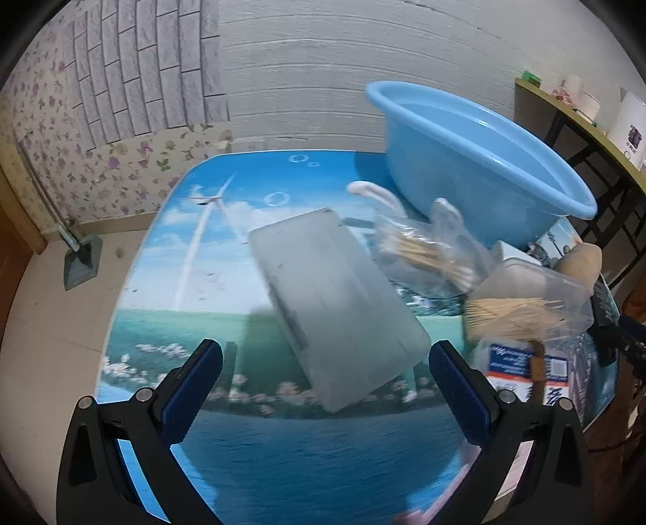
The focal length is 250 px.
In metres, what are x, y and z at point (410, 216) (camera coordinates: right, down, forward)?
(0.077, -0.049, 0.210)

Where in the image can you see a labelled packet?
[521, 368]

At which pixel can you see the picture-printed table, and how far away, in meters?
[194,282], 0.158 meters

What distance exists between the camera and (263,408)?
0.372 ft

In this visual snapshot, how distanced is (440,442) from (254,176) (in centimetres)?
27.5

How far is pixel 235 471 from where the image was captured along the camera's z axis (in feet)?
0.295

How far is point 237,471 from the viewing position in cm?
9.0

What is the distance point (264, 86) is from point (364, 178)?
0.544 metres

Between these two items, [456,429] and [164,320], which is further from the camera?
[164,320]

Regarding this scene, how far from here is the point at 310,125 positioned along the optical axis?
64.4 cm

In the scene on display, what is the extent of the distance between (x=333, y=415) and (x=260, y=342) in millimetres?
58

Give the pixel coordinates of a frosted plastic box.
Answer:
[334,299]

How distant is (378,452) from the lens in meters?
0.100

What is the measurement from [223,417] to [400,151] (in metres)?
0.224

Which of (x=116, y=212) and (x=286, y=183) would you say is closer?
(x=286, y=183)

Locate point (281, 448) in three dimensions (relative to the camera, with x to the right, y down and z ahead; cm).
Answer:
(-2.2, 9.0, 10.1)

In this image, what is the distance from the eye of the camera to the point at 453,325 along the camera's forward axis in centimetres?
14.7

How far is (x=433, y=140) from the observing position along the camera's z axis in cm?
13.1

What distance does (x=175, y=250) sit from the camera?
17.6cm

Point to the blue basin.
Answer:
(477, 161)

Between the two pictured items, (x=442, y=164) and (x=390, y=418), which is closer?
(x=390, y=418)
